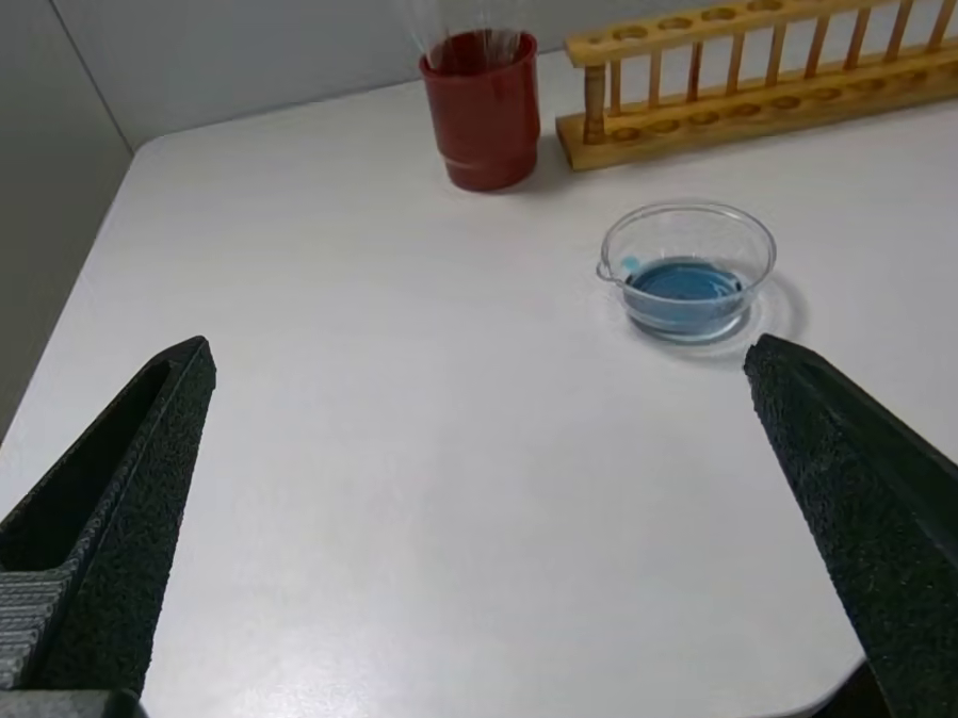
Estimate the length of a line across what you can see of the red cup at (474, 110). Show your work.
Physical size ≈ 7.4 cm
Endpoints: (432, 113), (537, 108)
Size in the image = sqrt((537 - 432)^2 + (113 - 108)^2) = 105 px
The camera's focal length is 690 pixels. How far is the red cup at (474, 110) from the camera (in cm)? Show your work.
Distance = focal length * physical size / size in the image = 690 * 7.4 / 105 = 48.6 cm
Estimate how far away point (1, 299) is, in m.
0.868
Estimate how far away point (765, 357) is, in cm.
11.8
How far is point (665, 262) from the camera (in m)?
0.413
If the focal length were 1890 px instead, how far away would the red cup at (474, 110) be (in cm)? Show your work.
Distance = focal length * physical size / size in the image = 1890 * 7.4 / 105 = 133.2 cm
